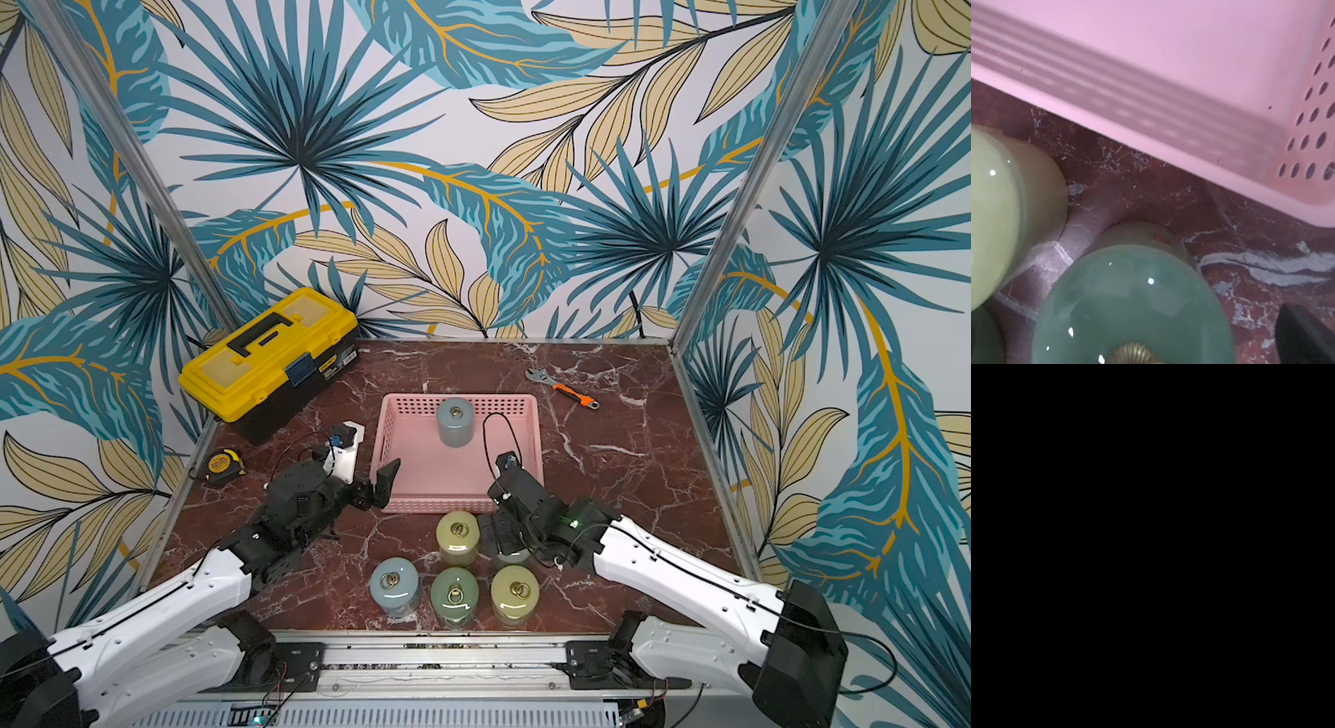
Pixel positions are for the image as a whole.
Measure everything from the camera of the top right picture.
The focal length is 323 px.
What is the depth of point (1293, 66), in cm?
21.2
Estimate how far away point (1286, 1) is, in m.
0.216
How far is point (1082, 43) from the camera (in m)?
0.227
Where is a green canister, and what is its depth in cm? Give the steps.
Position in the image: (1134, 332)
Edges: (1036, 325), (1229, 325)
Apparent size = 1229 - 1036 = 193 px
True size ≈ 7.6 cm
Distance from the camera = focal length × true size / apparent size = 323 × 7.6 / 193 = 12.7 cm
